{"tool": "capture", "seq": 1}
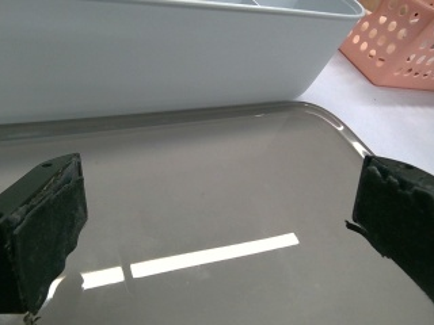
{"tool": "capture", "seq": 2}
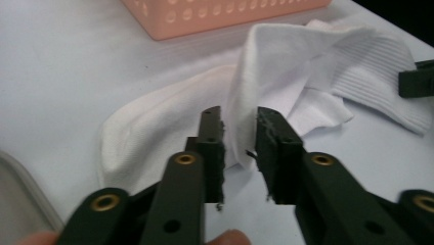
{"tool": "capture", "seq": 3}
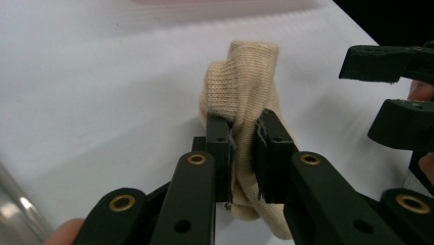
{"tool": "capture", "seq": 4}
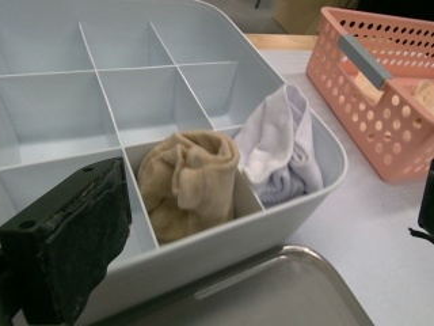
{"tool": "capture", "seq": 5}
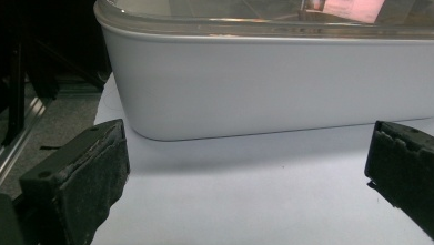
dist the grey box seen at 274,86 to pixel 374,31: 0.07 m.
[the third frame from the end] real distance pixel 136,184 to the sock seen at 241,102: 0.07 m.
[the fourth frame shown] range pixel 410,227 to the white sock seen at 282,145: 0.16 m.
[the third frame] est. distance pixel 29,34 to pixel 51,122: 0.06 m.
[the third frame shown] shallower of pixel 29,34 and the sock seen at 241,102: The sock seen at 241,102.
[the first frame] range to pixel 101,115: 0.17 m.
